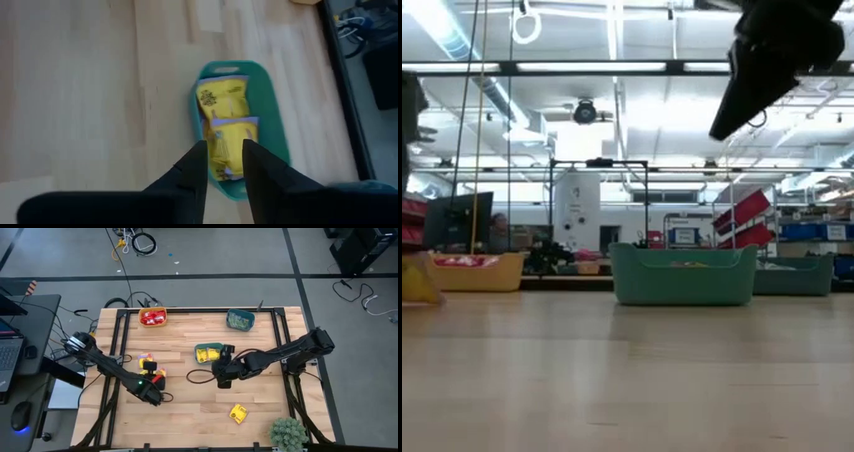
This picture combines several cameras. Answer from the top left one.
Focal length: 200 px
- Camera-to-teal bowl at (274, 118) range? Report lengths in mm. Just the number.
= 262
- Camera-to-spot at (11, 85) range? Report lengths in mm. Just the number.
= 201
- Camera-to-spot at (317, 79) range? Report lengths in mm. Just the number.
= 393
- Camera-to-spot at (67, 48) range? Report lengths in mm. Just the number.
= 229
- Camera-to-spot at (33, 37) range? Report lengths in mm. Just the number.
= 218
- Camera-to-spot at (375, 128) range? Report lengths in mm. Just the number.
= 1865
